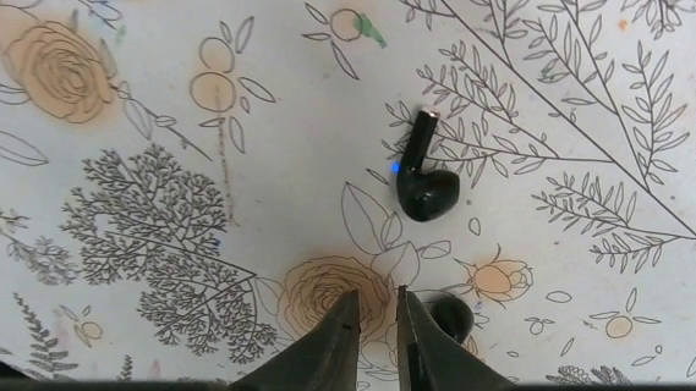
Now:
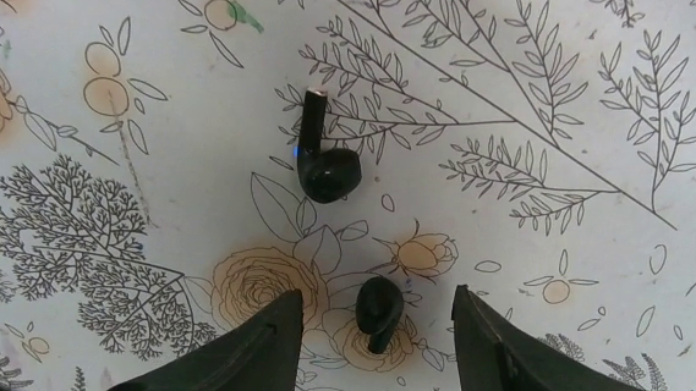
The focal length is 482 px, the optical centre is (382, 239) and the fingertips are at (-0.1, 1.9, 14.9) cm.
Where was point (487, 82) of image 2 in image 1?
[594, 122]
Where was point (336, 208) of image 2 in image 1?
[424, 226]
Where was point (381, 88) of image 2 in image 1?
[490, 116]
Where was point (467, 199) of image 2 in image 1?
[552, 231]
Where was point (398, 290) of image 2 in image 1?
[470, 311]
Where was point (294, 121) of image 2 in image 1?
[398, 137]
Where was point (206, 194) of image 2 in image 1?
[295, 199]
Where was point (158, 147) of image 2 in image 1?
[256, 147]
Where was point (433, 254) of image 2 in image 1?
[508, 280]
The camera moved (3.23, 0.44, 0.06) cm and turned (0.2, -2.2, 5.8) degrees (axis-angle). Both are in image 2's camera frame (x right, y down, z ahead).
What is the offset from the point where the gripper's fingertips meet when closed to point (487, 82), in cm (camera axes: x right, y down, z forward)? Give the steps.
Same point in image 1: (594, 122)
Lens distortion: small
With the camera's turn undone = (594, 122) rotated by (-0.2, 2.2, -5.8) degrees = (603, 100)
Shift in x = 603 - 487 = 116 px
Pixels from centre = 603 - 382 = 221 px
Depth = (focal length * move right - pixels from centre * move ahead) / shift = (482 * 3.23 - 221 * 0.06) / 116 = (1556.86 - 13.26) / 116 = 1543.6 / 116 = 13.3 cm
Right of the camera = (x - centre x) * depth / focal length = (487 - 382) * 13.3 / 482 = 2.9 cm
Down from the camera = (y - centre y) * depth / focal length = (82 - 239) * 13.3 / 482 = -4.3 cm
Offset = (right, down, depth) - fingertips = (2.9, -4.3, 13.3) - (-0.1, 1.9, 14.9) = (3.0, -6.2, -1.6) cm
Between the fingers? no
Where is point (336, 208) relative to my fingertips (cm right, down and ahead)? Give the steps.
Same point in image 1: (424, 226)
Lens distortion: small
With the camera's turn undone = (424, 226) rotated by (-0.2, 2.2, -5.8) degrees = (441, 222)
Shift in x = 441 - 336 = 105 px
Pixels from centre = 441 - 382 = 59 px
Depth = (focal length * move right - pixels from centre * move ahead) / shift = (482 * 3.23 - 59 * 0.06) / 105 = (1556.86 - 3.54) / 105 = 1553.32 / 105 = 14.8 cm
Right of the camera = (x - centre x) * depth / focal length = (336 - 382) * 14.8 / 482 = -1.4 cm
Down from the camera = (y - centre y) * depth / focal length = (208 - 239) * 14.8 / 482 = -1.0 cm
Offset = (right, down, depth) - fingertips = (-1.4, -1.0, 14.8) - (-0.1, 1.9, 14.9) = (-1.3, -2.9, -0.1) cm
Between the fingers? no
